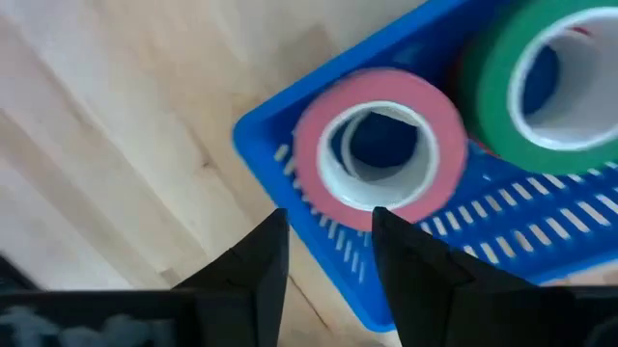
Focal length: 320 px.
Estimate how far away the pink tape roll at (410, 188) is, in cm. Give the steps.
Physical span ≈ 6.3 cm
Opposite edges: (297, 164), (463, 131)
Span in the image = √((463 − 297)² + (164 − 131)²) = 169 px
Depth = focal length × physical span ÷ span in the image = 320 × 6.3 ÷ 169 = 11.9 cm
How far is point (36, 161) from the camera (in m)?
0.192
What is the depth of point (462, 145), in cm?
11.5
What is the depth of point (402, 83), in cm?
10.9
